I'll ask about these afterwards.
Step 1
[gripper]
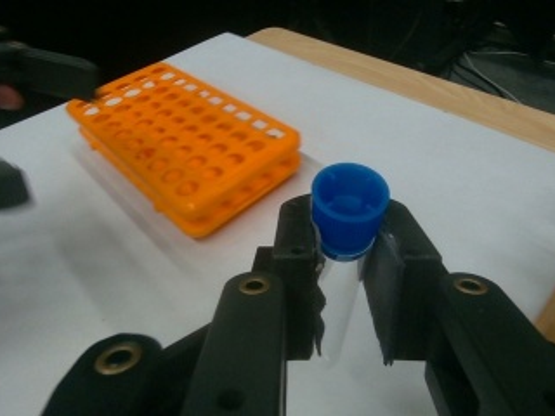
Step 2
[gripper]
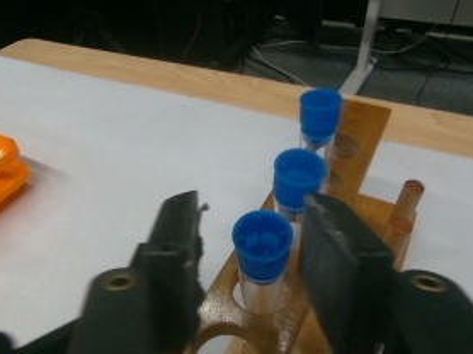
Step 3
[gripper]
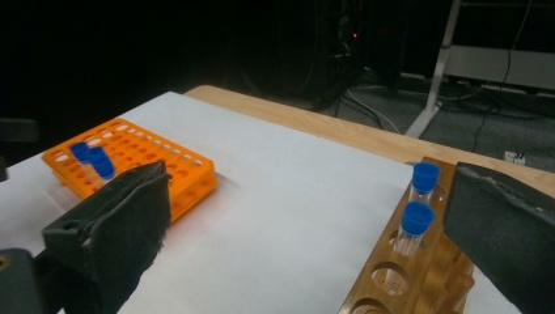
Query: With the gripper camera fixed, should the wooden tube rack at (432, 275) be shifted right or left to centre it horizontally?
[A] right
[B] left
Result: B
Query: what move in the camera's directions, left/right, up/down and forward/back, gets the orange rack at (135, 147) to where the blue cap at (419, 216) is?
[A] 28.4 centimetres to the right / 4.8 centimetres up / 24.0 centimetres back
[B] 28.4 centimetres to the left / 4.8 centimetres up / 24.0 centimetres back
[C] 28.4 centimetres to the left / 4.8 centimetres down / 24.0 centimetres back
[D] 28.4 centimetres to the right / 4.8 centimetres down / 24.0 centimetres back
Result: D
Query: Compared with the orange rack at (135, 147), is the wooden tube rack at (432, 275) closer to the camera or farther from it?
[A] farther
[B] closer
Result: B
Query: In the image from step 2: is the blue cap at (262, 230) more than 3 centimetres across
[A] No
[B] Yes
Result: A
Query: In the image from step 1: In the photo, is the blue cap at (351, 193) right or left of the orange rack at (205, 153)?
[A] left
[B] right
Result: B
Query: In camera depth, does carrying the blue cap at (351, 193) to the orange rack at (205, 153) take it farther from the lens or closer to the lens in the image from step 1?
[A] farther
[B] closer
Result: A
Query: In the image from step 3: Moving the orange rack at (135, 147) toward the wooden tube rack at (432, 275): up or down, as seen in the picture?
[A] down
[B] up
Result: A
